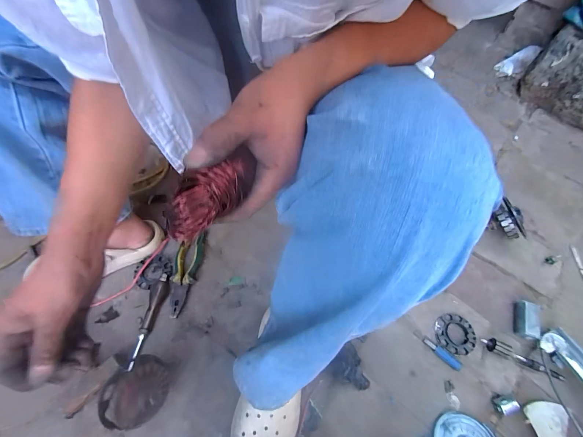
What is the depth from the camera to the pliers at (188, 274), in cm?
59.4
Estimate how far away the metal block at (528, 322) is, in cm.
55.0
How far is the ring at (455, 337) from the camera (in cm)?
55.4
